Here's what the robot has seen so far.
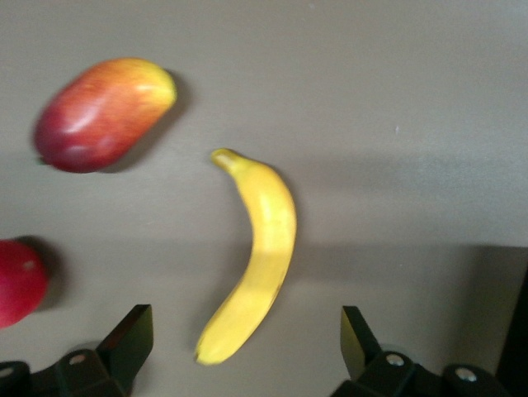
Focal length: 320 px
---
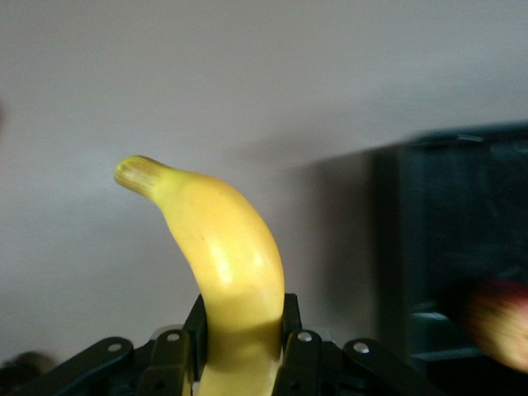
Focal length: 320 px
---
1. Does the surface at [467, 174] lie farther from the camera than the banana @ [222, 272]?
yes
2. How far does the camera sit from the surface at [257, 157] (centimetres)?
about 29.7 centimeters
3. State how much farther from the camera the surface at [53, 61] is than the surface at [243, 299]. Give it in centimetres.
about 15.4 centimeters
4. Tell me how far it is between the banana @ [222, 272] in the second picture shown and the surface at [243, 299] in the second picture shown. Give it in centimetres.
about 1.3 centimeters
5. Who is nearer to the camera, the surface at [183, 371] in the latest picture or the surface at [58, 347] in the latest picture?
the surface at [183, 371] in the latest picture
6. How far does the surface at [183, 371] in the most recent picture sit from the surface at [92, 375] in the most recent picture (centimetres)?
about 2.9 centimeters
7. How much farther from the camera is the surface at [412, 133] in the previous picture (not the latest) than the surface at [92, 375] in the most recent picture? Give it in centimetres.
18.7 centimeters
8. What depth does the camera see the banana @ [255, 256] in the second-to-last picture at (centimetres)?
about 25.9 centimeters
